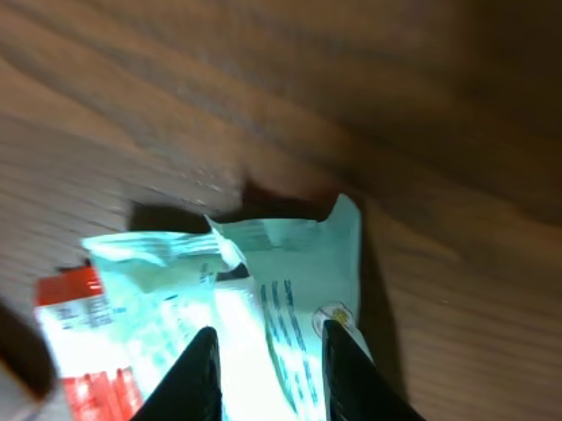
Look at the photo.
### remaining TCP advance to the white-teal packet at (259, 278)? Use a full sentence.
The approach-axis offset between the TCP and the white-teal packet at (259, 278) is 2.8 cm.

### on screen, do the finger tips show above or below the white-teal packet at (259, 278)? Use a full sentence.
In the photo, the finger tips are below the white-teal packet at (259, 278).

